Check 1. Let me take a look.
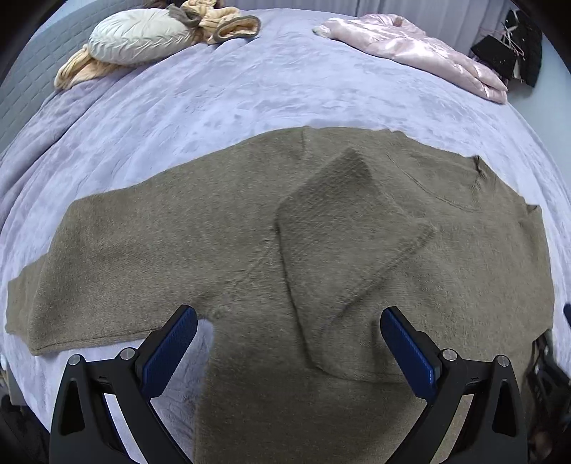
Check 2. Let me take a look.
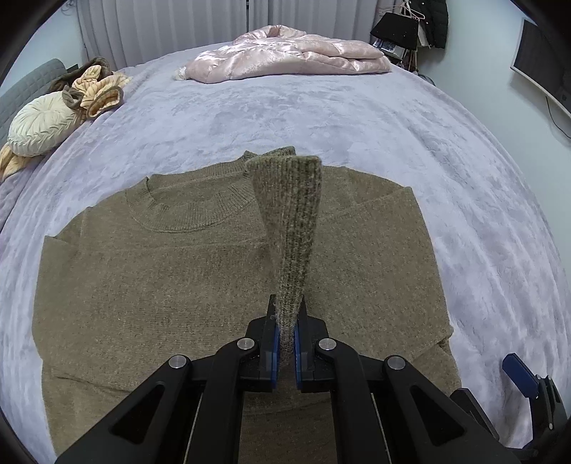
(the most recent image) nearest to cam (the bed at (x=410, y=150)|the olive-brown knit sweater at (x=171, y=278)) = the olive-brown knit sweater
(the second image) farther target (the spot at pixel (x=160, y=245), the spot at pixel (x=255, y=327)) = the spot at pixel (x=160, y=245)
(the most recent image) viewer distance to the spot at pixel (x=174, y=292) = 15 centimetres
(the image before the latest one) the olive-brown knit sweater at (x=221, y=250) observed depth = 14 centimetres
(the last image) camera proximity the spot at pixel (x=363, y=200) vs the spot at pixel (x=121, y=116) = the spot at pixel (x=363, y=200)
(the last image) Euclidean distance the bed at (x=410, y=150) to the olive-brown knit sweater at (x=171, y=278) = 34 centimetres
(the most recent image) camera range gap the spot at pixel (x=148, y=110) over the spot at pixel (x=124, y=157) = 9 centimetres
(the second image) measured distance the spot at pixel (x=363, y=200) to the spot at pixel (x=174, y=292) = 19 centimetres
